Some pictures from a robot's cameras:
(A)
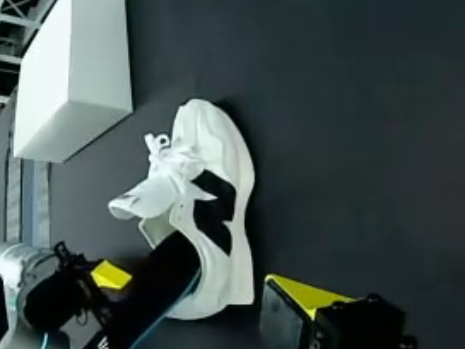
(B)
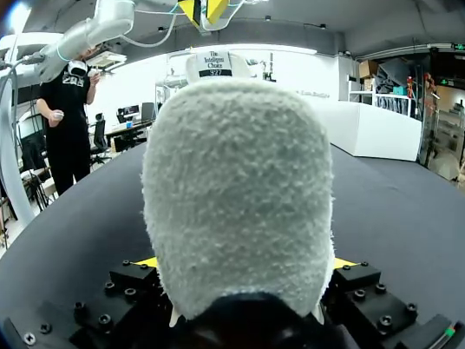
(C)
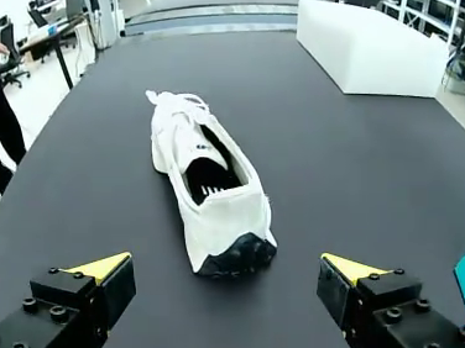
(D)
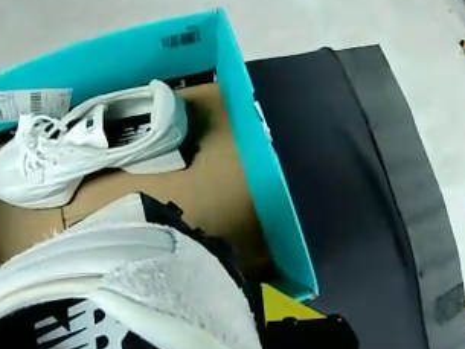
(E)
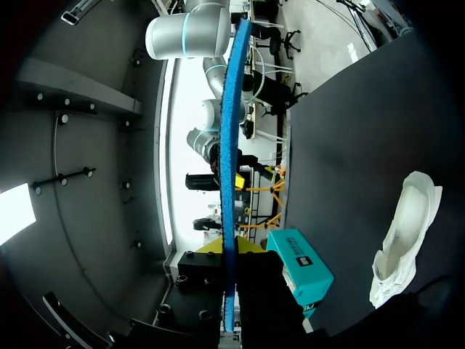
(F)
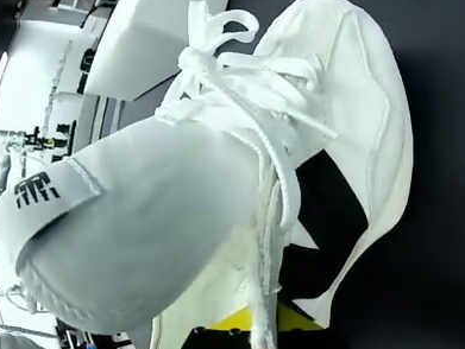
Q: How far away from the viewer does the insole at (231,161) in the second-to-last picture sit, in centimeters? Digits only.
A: 7.0
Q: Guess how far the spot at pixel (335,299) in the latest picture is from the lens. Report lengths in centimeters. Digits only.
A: 17.8
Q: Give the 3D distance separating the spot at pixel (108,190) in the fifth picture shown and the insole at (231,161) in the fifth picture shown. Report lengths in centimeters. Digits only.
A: 312.2
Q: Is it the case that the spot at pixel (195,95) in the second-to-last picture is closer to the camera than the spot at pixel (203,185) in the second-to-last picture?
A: No.
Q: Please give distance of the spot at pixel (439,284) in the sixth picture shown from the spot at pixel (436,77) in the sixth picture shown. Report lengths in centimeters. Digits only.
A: 15.7
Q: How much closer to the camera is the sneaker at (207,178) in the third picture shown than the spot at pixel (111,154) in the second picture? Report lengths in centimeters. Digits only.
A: 353.3
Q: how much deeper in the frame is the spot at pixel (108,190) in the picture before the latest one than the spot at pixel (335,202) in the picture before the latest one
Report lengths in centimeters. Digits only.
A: 174.9
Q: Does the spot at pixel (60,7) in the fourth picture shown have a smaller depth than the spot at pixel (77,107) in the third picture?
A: No.
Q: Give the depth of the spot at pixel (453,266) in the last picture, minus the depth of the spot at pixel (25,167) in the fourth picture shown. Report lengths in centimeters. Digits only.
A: -20.4
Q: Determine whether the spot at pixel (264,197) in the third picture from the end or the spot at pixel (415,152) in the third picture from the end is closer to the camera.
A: spot at pixel (264,197) in the third picture from the end
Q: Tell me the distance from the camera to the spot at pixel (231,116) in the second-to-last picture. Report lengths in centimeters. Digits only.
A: 6.5
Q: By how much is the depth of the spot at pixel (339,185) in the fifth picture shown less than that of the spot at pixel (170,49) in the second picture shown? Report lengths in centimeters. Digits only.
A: 341.8
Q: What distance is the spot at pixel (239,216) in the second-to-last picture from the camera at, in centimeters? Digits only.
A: 291.7
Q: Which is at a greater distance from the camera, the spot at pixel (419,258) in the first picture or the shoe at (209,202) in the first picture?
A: shoe at (209,202) in the first picture
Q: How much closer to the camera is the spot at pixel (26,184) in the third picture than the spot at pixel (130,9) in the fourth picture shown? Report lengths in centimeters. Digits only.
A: 104.0
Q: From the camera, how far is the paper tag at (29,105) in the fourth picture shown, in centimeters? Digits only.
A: 33.3
